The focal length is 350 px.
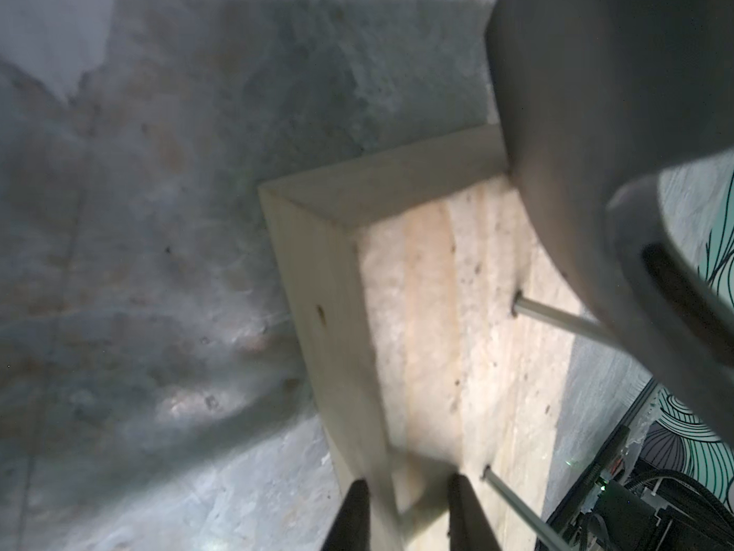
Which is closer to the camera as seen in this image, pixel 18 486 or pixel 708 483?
pixel 18 486

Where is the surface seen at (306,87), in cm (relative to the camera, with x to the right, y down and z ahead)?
(-1.2, -3.6, 7.6)

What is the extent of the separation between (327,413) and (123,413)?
4.4cm

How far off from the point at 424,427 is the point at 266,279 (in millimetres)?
47

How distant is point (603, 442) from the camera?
0.391 metres

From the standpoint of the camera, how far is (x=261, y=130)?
0.074m

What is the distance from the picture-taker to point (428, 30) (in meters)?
0.088

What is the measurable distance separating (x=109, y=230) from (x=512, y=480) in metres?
0.128

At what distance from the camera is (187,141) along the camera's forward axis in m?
0.068

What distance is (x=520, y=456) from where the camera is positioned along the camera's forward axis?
11.1cm

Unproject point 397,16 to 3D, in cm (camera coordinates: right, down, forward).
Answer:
(0.8, -5.5, 8.2)

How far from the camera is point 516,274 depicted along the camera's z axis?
0.075 m

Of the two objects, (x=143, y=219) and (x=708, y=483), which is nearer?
(x=143, y=219)

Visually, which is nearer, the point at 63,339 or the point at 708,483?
the point at 63,339

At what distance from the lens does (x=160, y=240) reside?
71mm

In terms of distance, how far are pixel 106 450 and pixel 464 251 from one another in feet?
0.264

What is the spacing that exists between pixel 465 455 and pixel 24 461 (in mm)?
89

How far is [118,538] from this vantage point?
84 mm

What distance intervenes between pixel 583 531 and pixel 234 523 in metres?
0.440

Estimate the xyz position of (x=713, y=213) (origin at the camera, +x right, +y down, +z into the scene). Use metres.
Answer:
(0.398, -0.067, 0.363)

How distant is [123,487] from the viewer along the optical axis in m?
0.081
